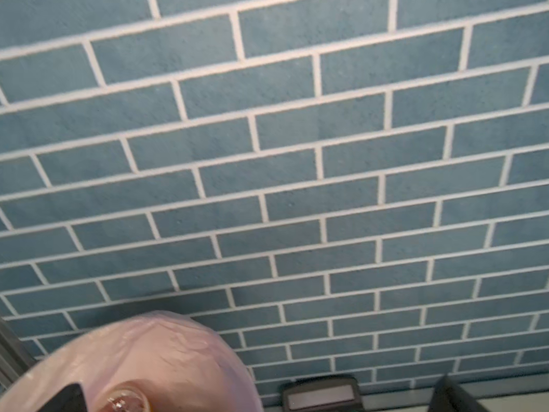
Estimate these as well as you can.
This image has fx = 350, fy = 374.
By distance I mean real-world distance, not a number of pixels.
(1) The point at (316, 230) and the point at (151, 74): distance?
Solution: 231 millimeters
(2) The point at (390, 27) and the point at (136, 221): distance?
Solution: 307 millimeters
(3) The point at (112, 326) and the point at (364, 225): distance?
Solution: 289 millimeters
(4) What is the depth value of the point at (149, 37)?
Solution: 281 millimeters
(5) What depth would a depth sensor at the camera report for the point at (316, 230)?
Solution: 404 millimeters
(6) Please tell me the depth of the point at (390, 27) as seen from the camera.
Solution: 290 millimeters
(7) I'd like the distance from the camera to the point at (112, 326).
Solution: 356 millimeters
